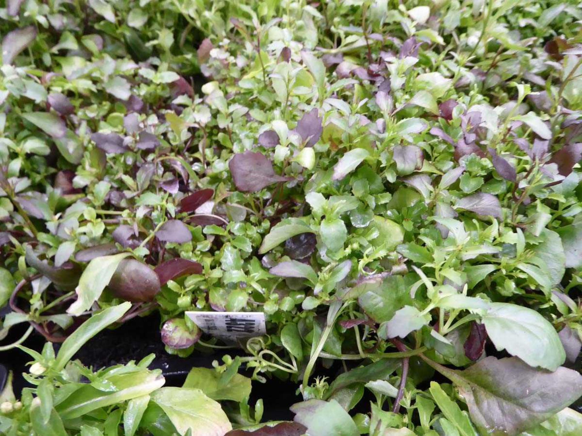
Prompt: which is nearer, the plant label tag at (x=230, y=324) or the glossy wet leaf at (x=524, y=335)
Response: The glossy wet leaf, I think.

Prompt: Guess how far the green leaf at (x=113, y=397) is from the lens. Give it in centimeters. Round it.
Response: Somewhere near 17 cm.

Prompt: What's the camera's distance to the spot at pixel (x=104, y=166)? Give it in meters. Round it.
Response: I'd say 0.26 m.

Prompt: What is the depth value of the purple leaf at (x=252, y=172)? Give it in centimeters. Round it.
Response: 22 cm from the camera.

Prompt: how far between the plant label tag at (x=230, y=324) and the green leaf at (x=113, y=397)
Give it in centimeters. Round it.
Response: Roughly 5 cm.

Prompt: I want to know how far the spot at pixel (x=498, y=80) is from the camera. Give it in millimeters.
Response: I'd say 261 mm.

